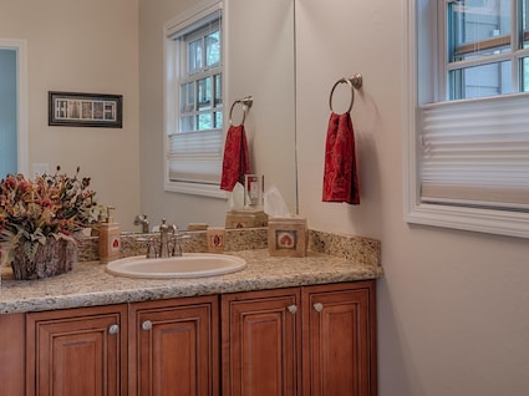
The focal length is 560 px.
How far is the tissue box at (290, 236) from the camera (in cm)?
238.7
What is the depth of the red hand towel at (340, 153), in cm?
218.9
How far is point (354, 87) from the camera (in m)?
2.266
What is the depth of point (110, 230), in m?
2.271
